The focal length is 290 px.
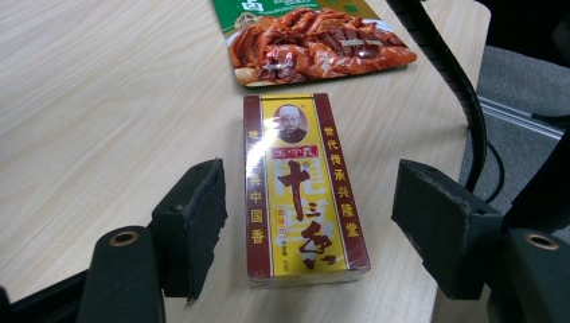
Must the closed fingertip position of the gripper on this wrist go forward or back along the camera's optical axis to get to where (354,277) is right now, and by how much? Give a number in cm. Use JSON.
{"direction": "forward", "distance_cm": 3.2}

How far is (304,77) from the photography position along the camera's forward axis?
237mm

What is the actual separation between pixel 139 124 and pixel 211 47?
0.101m

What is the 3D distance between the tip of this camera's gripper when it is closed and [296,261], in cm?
4.6

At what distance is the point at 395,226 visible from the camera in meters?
0.175

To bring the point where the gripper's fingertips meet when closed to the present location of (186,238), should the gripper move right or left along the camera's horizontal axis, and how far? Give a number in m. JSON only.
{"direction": "left", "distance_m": 0.033}

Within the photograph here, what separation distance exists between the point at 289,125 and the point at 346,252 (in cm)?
8.3

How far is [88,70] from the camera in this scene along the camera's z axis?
0.240 meters

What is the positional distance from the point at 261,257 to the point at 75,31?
28.1 centimetres

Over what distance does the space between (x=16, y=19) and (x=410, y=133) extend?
0.370m

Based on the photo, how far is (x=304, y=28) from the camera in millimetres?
270

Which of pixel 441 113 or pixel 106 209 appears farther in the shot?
pixel 441 113

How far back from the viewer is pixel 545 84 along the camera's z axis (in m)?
1.288

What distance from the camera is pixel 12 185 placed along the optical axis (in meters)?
0.179

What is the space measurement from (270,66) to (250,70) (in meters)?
0.017

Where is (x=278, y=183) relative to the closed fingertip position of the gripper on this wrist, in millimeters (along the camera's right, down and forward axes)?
(-13, 5, 46)

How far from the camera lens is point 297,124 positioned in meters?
0.184

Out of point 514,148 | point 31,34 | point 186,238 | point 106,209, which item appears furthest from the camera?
point 514,148

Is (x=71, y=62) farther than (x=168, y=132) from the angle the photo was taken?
Yes

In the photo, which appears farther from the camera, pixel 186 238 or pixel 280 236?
pixel 280 236

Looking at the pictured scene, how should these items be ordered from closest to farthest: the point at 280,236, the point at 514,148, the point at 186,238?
the point at 186,238
the point at 280,236
the point at 514,148

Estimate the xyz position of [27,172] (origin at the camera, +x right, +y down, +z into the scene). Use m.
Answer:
(-0.163, 0.007, 0.184)

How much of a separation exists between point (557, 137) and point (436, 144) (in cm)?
129.0

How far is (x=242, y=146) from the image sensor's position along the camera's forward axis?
203mm

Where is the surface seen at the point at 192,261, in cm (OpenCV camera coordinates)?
(-2.3, 2.5, 7.2)

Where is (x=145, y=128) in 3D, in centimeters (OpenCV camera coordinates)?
(-10.0, -2.4, 20.8)

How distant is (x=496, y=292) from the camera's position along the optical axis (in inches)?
2.60
